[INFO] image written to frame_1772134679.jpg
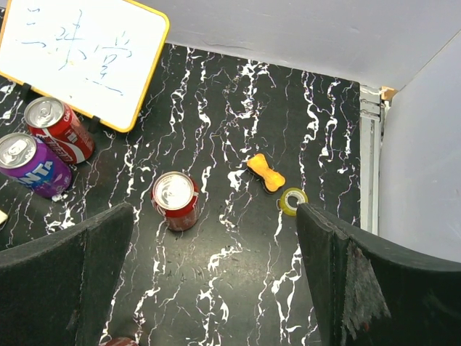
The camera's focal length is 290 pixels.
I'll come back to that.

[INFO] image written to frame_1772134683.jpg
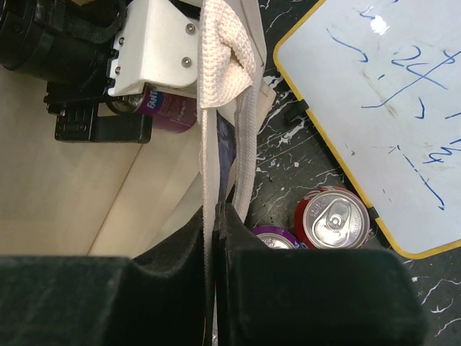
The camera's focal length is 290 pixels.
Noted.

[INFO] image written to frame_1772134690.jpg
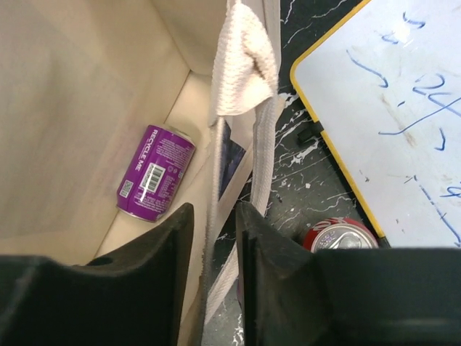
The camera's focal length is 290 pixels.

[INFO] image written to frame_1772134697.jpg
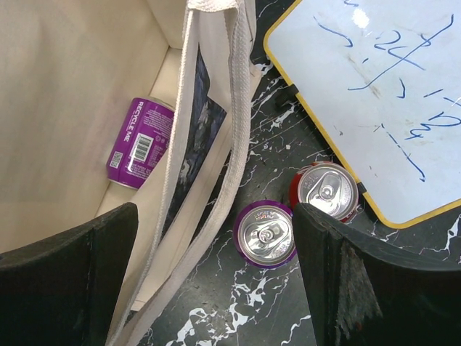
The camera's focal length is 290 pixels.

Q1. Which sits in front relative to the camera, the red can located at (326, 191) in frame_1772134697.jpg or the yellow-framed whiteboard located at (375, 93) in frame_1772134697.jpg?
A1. red can

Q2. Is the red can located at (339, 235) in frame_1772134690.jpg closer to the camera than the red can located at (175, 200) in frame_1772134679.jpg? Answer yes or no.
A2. Yes

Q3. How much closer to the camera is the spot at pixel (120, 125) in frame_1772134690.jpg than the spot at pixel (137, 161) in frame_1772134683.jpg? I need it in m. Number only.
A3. 0.058

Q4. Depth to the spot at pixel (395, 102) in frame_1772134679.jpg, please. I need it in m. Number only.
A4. 0.644

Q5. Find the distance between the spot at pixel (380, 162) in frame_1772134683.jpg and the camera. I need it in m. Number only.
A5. 0.309

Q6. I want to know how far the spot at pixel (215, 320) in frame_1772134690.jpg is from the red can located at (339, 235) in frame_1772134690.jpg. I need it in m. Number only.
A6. 0.203

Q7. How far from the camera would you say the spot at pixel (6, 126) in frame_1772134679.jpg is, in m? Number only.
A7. 0.519

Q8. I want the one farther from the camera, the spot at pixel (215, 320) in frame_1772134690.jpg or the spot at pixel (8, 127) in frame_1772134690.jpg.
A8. spot at pixel (215, 320) in frame_1772134690.jpg

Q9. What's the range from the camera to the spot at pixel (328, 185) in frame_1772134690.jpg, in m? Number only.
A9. 0.357

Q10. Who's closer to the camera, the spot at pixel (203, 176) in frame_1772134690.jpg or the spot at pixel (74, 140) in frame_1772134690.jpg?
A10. spot at pixel (74, 140) in frame_1772134690.jpg

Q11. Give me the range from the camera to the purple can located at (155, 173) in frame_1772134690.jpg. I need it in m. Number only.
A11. 0.331

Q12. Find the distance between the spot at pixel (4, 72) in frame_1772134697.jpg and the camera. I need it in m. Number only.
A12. 0.214

